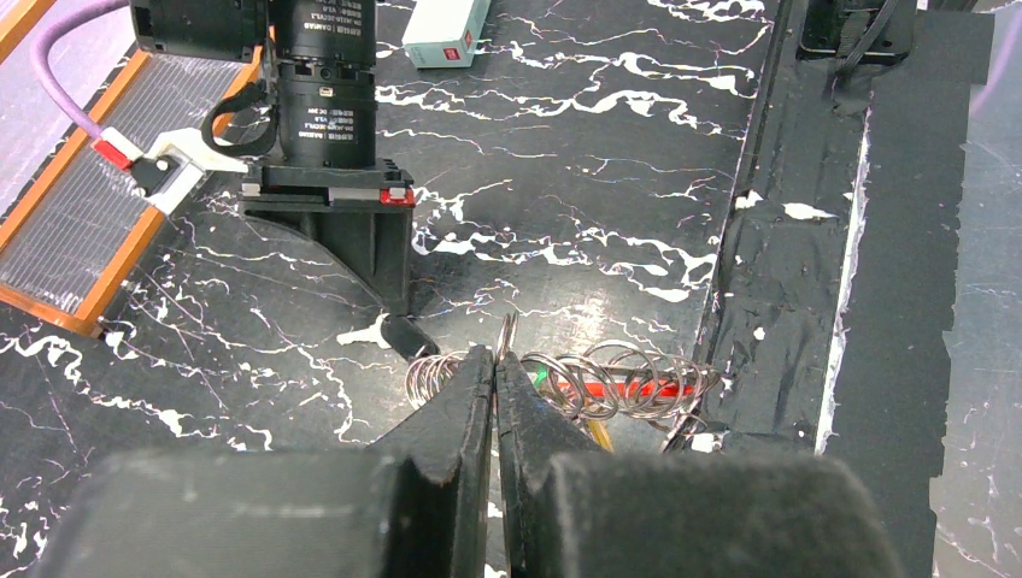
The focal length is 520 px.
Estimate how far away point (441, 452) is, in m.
0.074
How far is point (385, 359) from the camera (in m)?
0.365
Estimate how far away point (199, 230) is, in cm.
46.4
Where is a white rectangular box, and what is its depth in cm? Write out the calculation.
Position in the image: (447, 29)
Edges: (404, 34), (480, 34)
Span in pixels = 480 - 404 = 76 px
Physical span: about 6.7 cm
Depth = focal length * physical span / span in pixels = 520 * 6.7 / 76 = 45.8 cm
